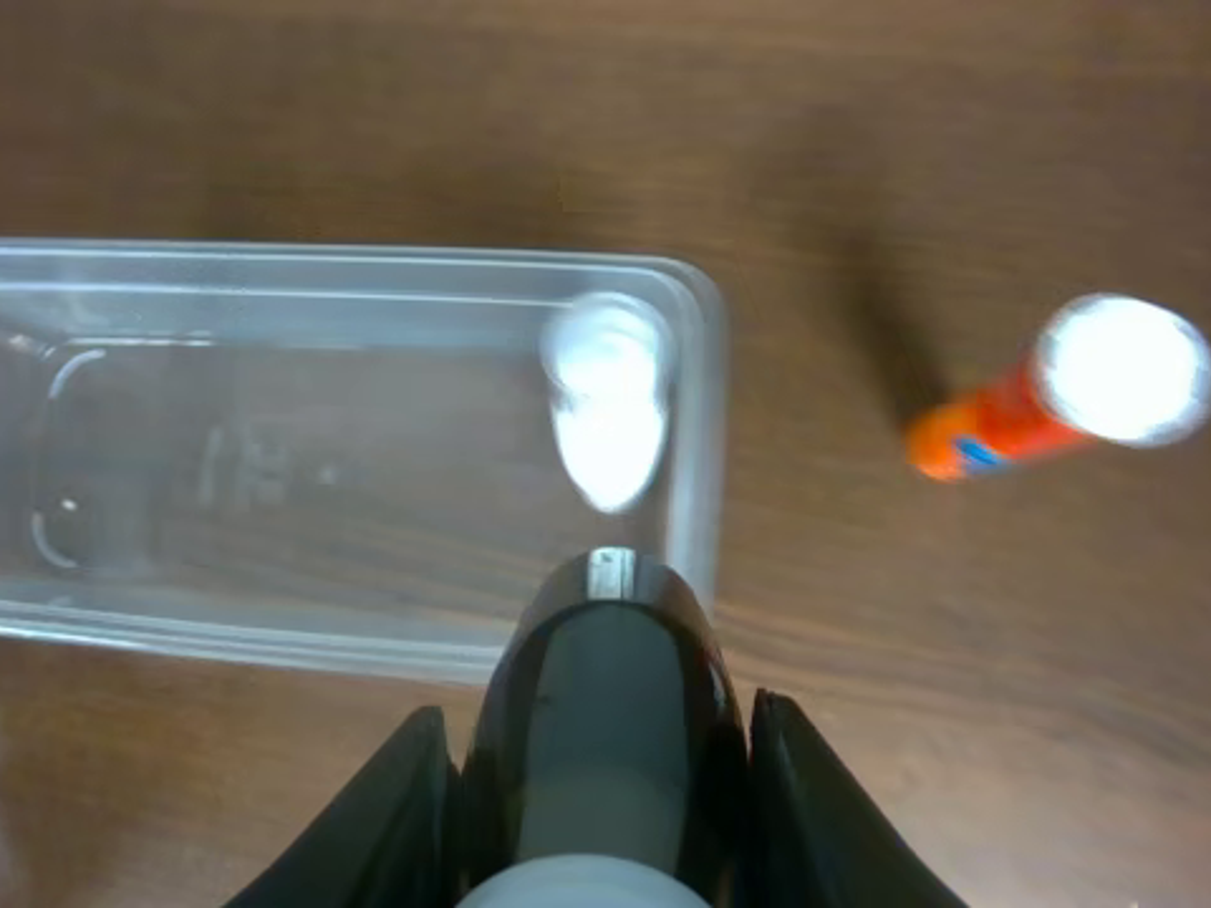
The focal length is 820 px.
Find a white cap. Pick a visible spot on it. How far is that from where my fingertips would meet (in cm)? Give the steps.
Where the fingertips would meet: at (563, 751), depth ≈ 9.5 cm
White cap: at (1123, 364), depth ≈ 19.5 cm
Ahead = object depth - fingertip depth = 19.5 - 9.5 = 10.0 cm
Right of the fingertips ≈ 13.5 cm
Down from the fingertips ≈ -5.6 cm
Distance = √(ahead² + right² + down²) = √(10.0² + 13.5² + (-5.6)²) = 17.7 cm
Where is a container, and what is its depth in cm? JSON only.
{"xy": [187, 450], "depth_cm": 37.1}
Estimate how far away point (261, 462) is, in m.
0.366
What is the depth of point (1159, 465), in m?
0.320
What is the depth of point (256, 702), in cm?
35.3
